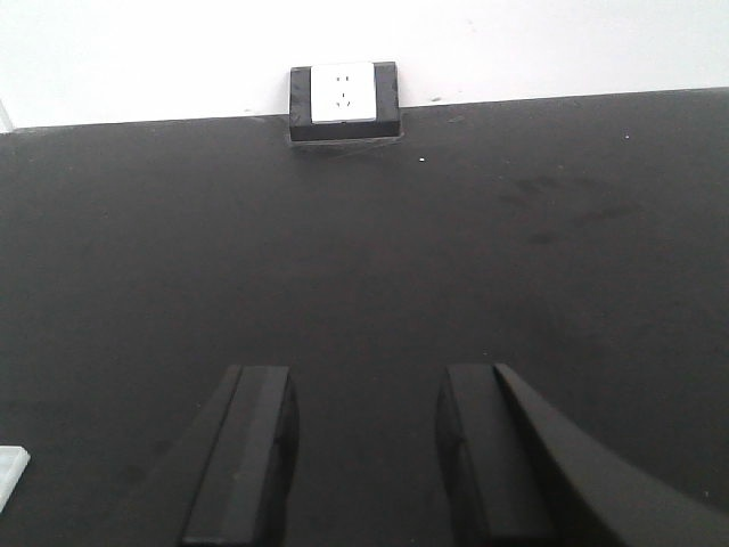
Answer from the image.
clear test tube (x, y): not found
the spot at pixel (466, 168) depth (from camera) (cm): 67.1
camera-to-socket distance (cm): 74.1
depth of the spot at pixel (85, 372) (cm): 46.1
